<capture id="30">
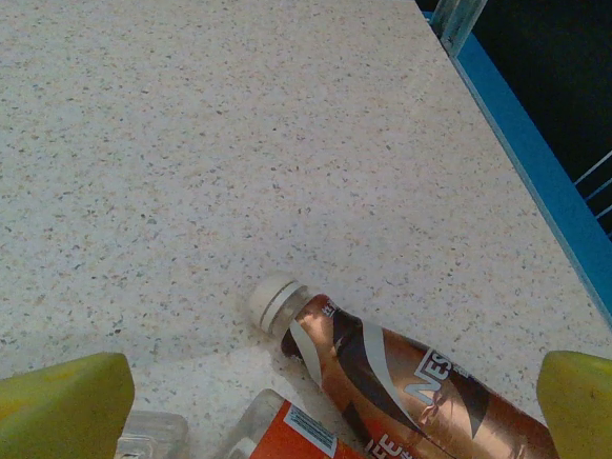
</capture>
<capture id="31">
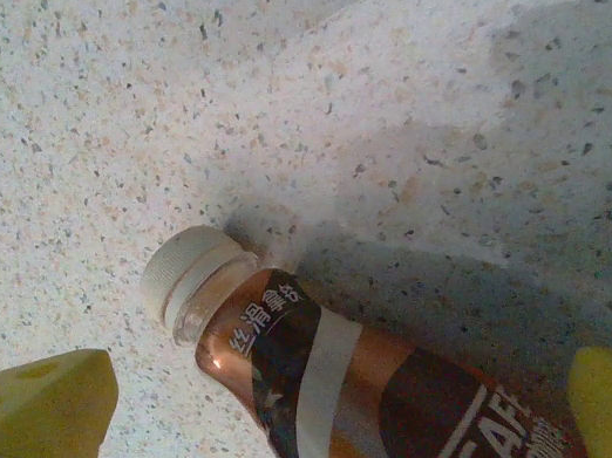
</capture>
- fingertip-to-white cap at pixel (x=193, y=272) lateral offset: Left by 0.040 m
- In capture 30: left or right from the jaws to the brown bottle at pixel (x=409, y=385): Right
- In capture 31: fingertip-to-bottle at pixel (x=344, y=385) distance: 0.011 m
